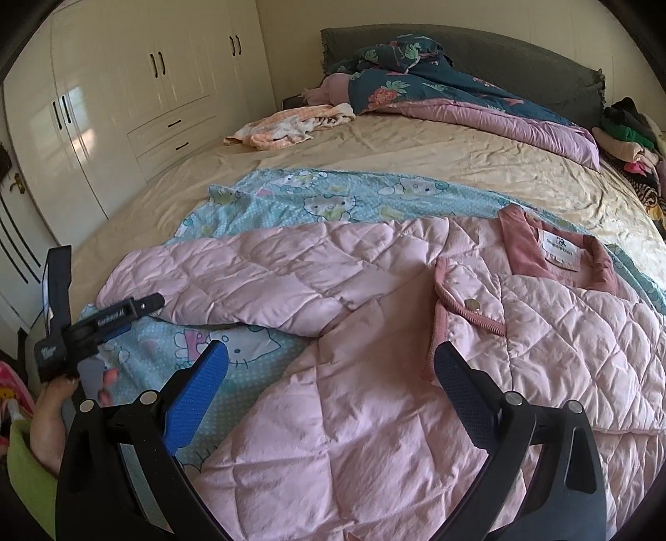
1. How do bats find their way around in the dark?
Many bats use echolocation, making high-pitched sounds and listening for the echoes.
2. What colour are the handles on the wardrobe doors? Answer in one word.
Black
3. Report the depth difference of the dark floral duvet at [437, 88] with respect to the beige cover at [458, 158]. Use cm. Use a full sentence.
Measured from the camera, the dark floral duvet at [437, 88] sits behind the beige cover at [458, 158] by 25.9 cm.
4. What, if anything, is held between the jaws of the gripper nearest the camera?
Nothing held between them
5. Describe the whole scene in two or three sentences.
A quilted pink jacket is spread out on a bed, on top of a light blue cartoon-print sheet. Bunched bedding lies near the grey headboard, with a pile of clothes to the right and pale wardrobes along the left. Black gripper jaws are in the foreground, and a hand holds another black device at the left edge.
6. Estimate the distance from the camera to the peach garment at [291, 125]. Use cm. Use a full sentence.
The distance from the camera to the peach garment at [291, 125] is 82.3 cm.
7. how far away is the blue Hello Kitty sheet at [316, 196] from the camera in this shot
Use cm. Use a full sentence.
The distance from the camera to the blue Hello Kitty sheet at [316, 196] is 44.4 cm.
